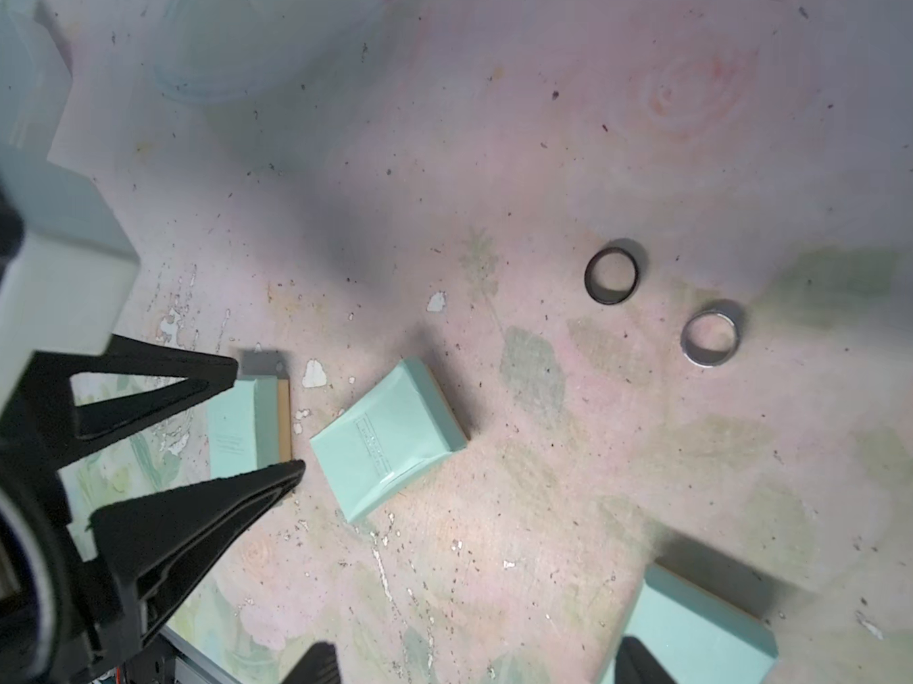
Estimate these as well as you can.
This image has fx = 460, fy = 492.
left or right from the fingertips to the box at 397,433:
left
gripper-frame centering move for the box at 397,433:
36 mm to the left, 32 mm down
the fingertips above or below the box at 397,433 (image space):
below
